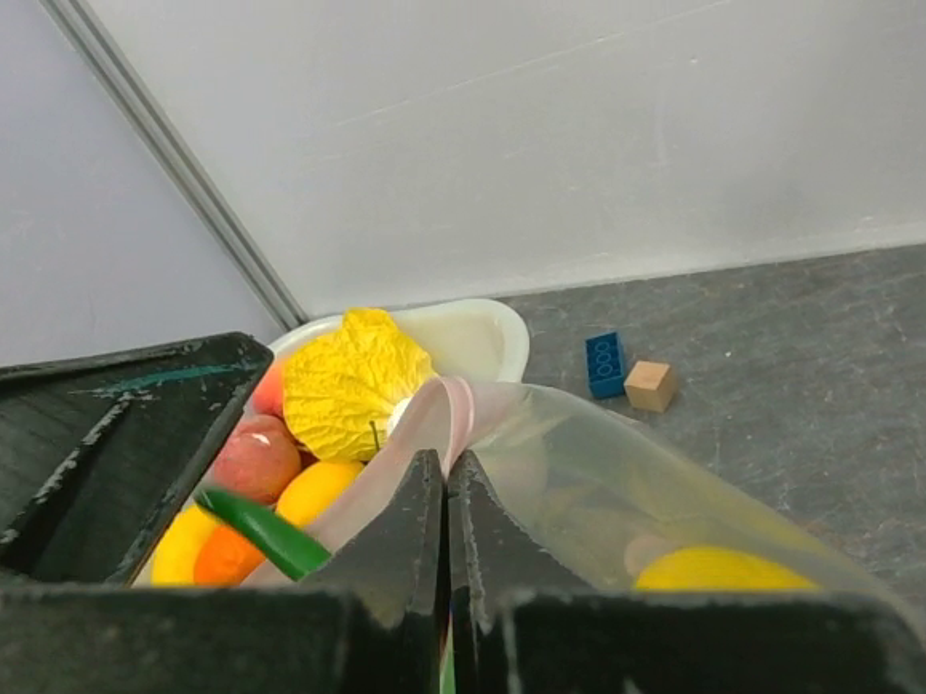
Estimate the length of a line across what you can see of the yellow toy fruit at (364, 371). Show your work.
True size ≈ 11.7 cm
Edges: (297, 439), (403, 333)
Size in pixels = √((403 - 297)² + (439 - 333)²) = 150 px
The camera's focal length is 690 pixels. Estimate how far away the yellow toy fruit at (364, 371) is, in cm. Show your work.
Depth = focal length × true size / size in pixels = 690 × 11.7 / 150 = 53.8 cm
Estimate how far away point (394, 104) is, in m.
0.712
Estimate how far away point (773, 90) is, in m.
0.575
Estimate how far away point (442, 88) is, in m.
0.681
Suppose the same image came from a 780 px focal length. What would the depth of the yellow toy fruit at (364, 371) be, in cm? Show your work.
Depth = focal length × true size / size in pixels = 780 × 11.7 / 150 = 60.8 cm
